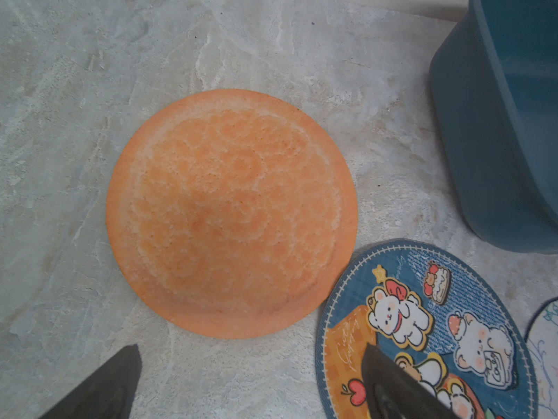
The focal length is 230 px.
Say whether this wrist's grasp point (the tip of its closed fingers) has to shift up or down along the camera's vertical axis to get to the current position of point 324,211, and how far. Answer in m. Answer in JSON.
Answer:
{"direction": "up", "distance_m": 0.051}

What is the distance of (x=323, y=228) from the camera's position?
200 millimetres

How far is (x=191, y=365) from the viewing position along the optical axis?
0.157 metres

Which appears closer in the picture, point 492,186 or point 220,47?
point 492,186

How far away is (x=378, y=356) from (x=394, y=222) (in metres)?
0.158

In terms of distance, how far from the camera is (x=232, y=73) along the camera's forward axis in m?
0.234

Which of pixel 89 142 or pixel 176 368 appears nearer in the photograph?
pixel 176 368

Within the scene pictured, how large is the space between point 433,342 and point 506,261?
10.7cm

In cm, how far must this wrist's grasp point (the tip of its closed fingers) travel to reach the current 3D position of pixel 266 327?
8.5

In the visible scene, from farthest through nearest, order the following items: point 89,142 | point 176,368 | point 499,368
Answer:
point 499,368
point 89,142
point 176,368

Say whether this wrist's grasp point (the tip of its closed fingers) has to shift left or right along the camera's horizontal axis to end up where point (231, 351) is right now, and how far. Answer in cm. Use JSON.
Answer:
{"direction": "left", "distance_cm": 2.5}

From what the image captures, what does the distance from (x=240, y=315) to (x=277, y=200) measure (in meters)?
0.089

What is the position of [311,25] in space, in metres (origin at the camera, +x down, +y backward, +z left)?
(-0.197, -0.278, -0.036)

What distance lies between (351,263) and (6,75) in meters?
0.337

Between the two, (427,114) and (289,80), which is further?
(427,114)

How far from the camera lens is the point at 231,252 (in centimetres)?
17.8

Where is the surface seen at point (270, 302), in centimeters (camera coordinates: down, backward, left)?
(6.6, -17.6, 0.8)

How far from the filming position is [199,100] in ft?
0.685

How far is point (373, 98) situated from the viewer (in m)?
0.263

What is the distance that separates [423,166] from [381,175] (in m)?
0.047

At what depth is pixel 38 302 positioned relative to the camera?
14.5cm

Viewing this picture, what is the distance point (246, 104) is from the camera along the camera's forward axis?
8.58 inches

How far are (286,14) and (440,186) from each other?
0.240 m

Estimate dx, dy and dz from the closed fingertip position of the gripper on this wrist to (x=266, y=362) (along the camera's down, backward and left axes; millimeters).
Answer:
(51, -74, -1)

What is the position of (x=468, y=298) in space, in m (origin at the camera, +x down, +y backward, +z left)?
(0.071, -0.216, -0.160)

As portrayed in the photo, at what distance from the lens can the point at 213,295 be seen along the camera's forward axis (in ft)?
0.552

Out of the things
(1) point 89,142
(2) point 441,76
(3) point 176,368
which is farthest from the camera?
(2) point 441,76
